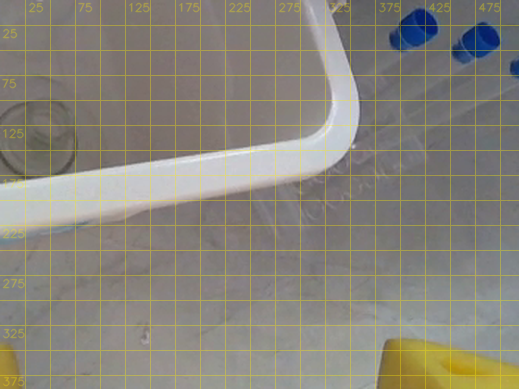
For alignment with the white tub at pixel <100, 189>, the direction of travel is left.
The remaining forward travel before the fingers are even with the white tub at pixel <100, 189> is 75mm.
